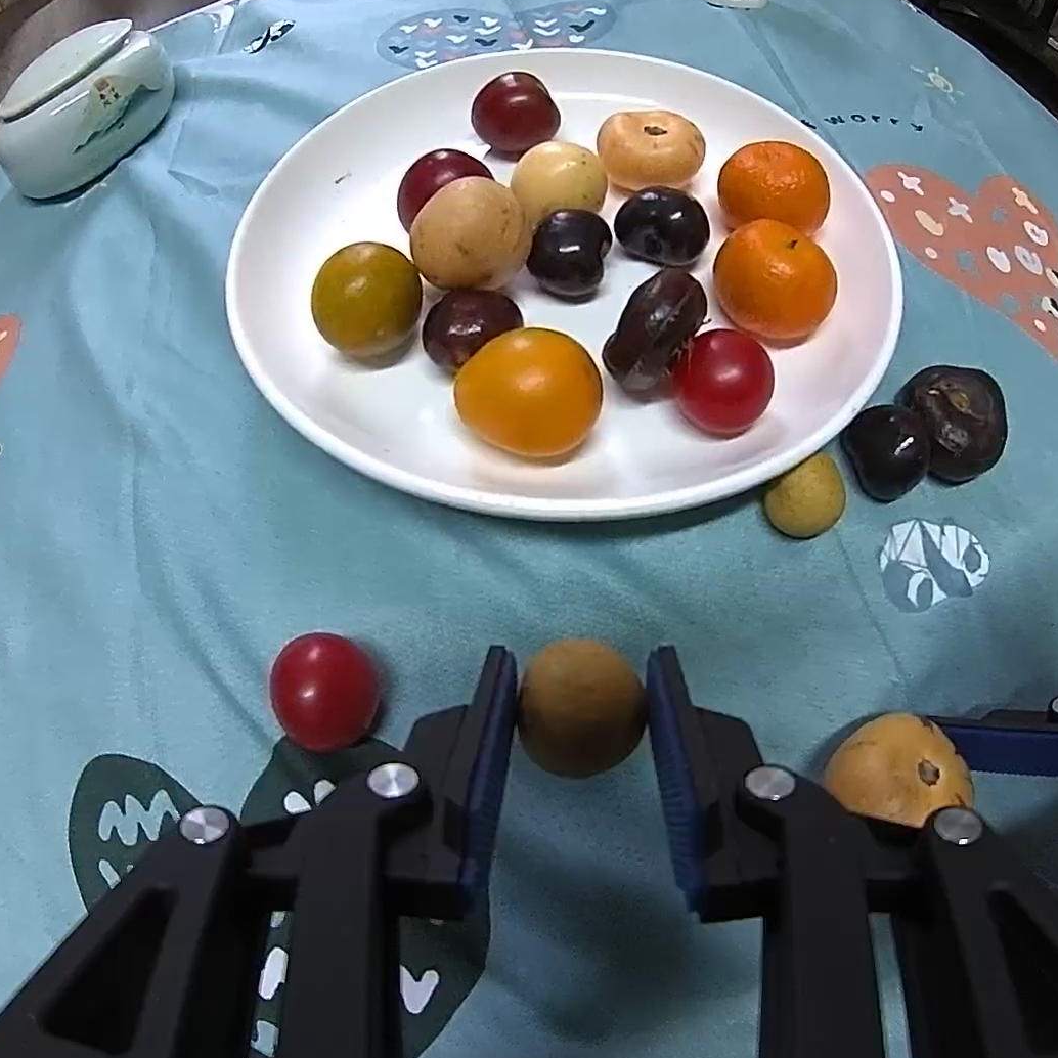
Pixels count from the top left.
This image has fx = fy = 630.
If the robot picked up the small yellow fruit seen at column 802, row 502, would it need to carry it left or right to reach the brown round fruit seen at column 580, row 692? left
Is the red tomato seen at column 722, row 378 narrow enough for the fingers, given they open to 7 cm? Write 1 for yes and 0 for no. 1
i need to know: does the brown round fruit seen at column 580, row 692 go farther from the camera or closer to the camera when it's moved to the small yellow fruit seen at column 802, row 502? farther
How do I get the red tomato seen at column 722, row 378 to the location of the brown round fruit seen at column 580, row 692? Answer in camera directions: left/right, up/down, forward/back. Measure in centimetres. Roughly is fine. 4 left, 7 down and 7 back
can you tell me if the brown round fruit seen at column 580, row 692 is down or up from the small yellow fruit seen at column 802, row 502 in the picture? down
